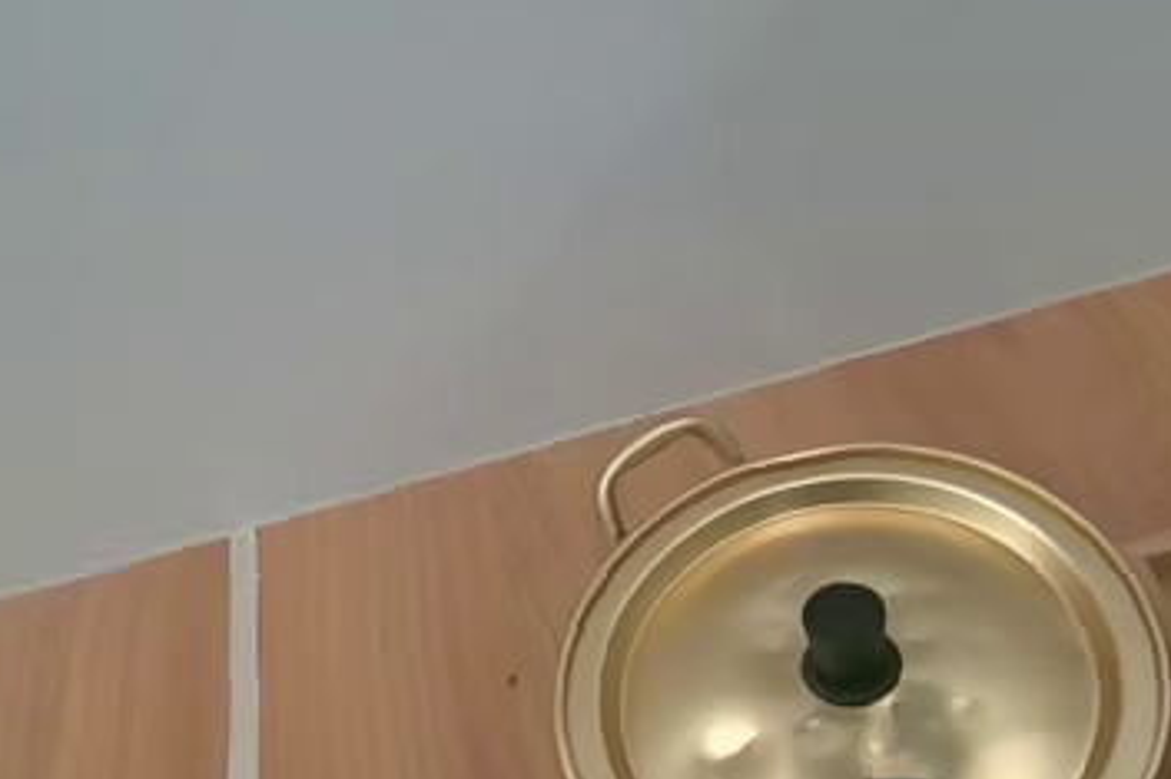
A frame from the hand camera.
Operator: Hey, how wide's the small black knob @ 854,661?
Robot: The real-world width of the small black knob @ 854,661 is close to 23mm.
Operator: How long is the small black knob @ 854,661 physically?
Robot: The object referred to as the small black knob @ 854,661 is roughly 33mm long.
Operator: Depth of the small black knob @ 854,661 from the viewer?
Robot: The small black knob @ 854,661 appears at a camera distance of 348mm.
